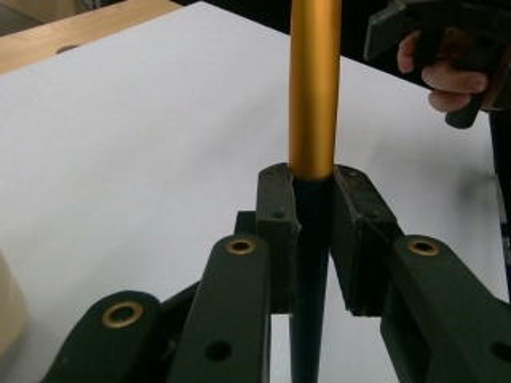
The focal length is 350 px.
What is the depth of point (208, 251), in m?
0.246
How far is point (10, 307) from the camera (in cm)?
16.4
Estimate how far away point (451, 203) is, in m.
0.345
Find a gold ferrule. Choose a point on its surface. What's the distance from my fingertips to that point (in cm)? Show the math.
Where the fingertips would meet: at (306, 211), depth ≈ 11.2 cm
Gold ferrule: at (313, 160), depth ≈ 8.5 cm
Ahead = object depth - fingertip depth = 8.5 - 11.2 = -2.7 cm
Right of the fingertips ≈ -0.1 cm
Down from the fingertips ≈ -1.4 cm
Distance = sqrt(ahead^2 + right^2 + down^2) = sqrt((-2.7)^2 + (-0.1)^2 + (-1.4)^2) = 3.0 cm
